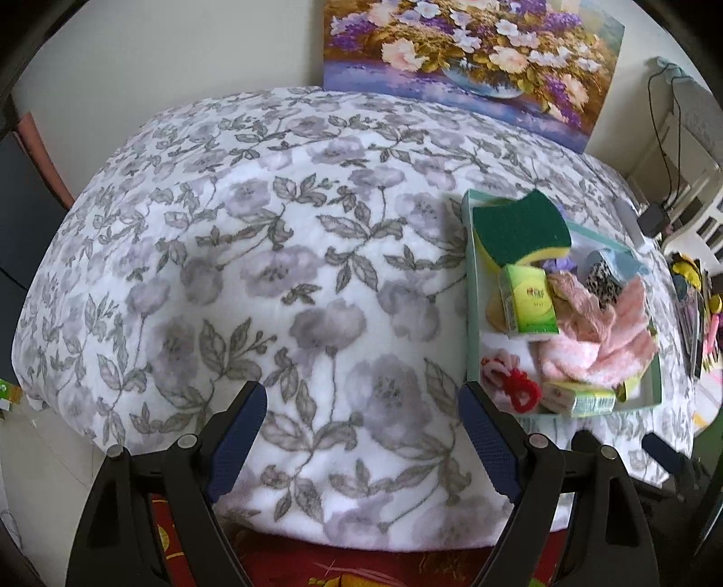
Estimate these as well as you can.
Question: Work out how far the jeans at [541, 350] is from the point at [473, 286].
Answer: I can't find the jeans in this picture.

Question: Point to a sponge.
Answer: [520, 226]

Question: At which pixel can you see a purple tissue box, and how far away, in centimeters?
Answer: The camera can't see the purple tissue box from here.

